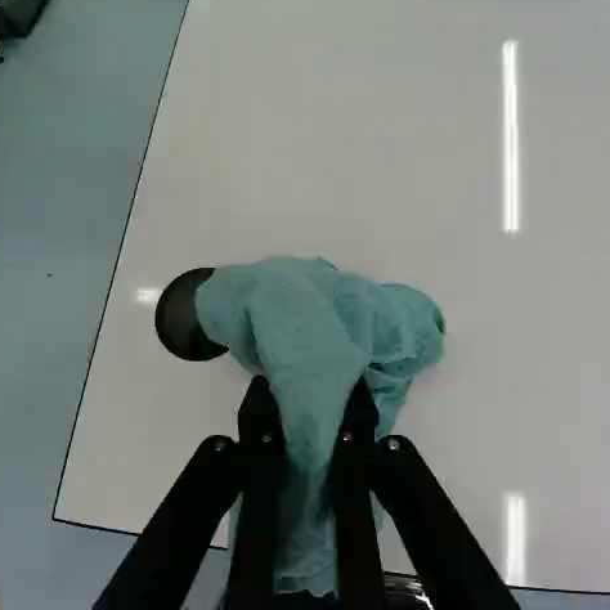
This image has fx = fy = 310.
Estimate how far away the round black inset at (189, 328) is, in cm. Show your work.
Real span ≈ 8.2 cm
Opposite edges: (181, 274), (194, 361)
Span in the image = √((194 − 181)² + (361 − 274)²) = 88 px
Depth = focal length × real span / span in the image = 310 × 8.2 / 88 = 28.9 cm
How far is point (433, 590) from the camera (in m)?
0.091
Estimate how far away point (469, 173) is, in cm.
30.3
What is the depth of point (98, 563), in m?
0.929
